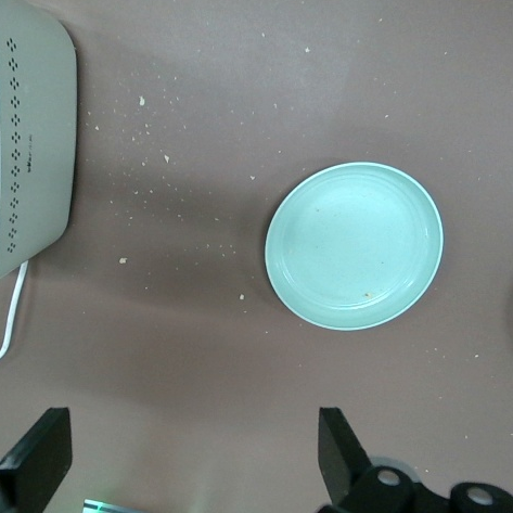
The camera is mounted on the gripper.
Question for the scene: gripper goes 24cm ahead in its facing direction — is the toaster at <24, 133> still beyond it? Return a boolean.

false

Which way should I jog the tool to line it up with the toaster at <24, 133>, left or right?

left

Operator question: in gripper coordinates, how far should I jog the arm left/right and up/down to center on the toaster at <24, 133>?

left 15.1cm, up 14.7cm

